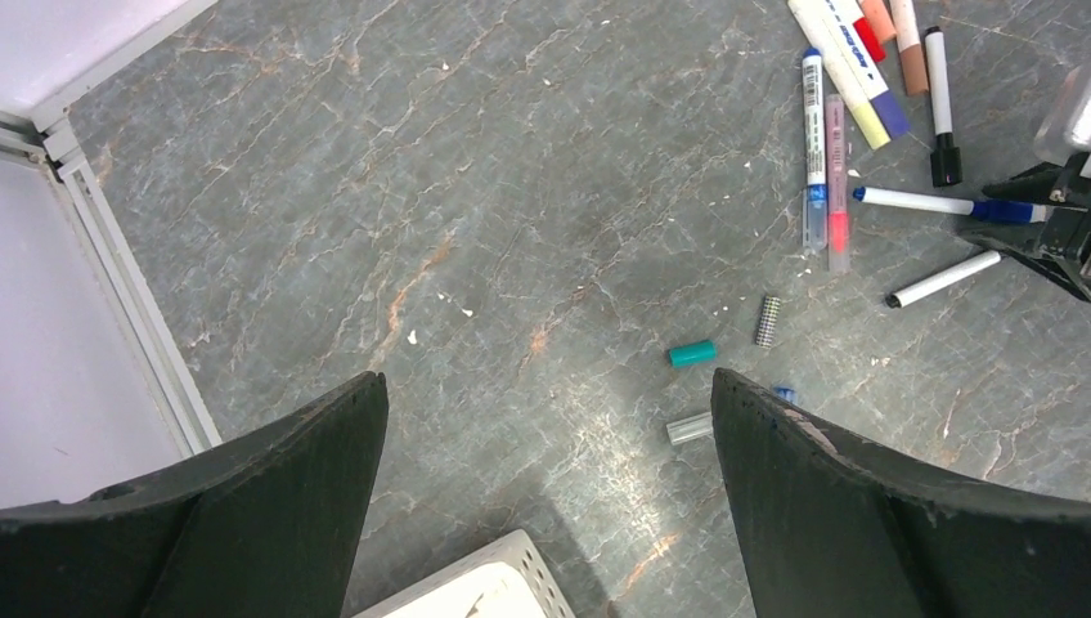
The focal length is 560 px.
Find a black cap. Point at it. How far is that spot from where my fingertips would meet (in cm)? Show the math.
Where the fingertips would meet: pixel (546, 380), depth ≈ 14.9 cm
Black cap: pixel (944, 155), depth ≈ 35.7 cm
Forward = object depth - fingertip depth = 35.7 - 14.9 = 20.8 cm
Right of the fingertips ≈ 25.5 cm
Down from the fingertips ≈ -11.9 cm
Distance = √(forward² + right² + down²) = √(20.8² + 25.5² + (-11.9)²) = 35.0 cm
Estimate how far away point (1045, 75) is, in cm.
35.8
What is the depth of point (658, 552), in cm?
39.4
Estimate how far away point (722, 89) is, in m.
0.388
